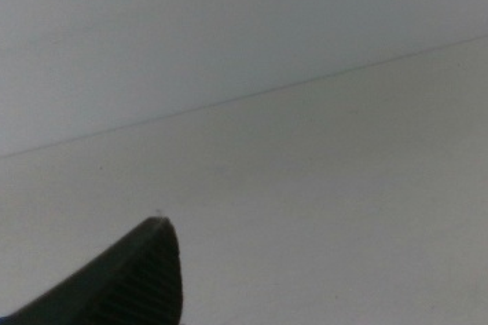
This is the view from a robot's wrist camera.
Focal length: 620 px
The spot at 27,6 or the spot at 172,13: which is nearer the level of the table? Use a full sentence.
The one that's lower is the spot at 172,13.
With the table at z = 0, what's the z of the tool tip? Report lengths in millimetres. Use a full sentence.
To bring its tips level with the table, the hand must descend 183 millimeters.
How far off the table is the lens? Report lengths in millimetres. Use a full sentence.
The camera is 264 millimeters above the table.
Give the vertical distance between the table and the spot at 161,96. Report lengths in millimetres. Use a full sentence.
Relative to the table, the height of the spot at 161,96 is 27 millimeters.
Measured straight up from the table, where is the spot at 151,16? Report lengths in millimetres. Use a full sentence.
Relative to the table, the height of the spot at 151,16 is 114 millimeters.
